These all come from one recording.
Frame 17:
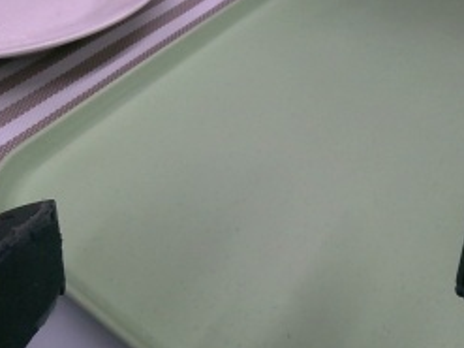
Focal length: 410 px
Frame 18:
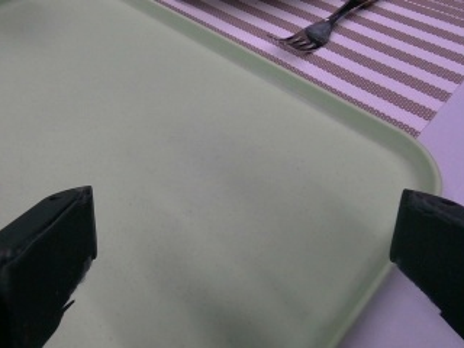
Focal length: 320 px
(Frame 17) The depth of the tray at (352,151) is 211 mm.
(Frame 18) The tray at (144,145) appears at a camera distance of 186 mm.
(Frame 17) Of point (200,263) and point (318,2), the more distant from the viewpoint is point (318,2).
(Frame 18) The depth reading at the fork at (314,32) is 248 mm.
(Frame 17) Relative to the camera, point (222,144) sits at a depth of 209 mm.
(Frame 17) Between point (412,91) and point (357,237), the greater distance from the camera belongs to point (412,91).
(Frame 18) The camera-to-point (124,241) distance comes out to 152 mm.
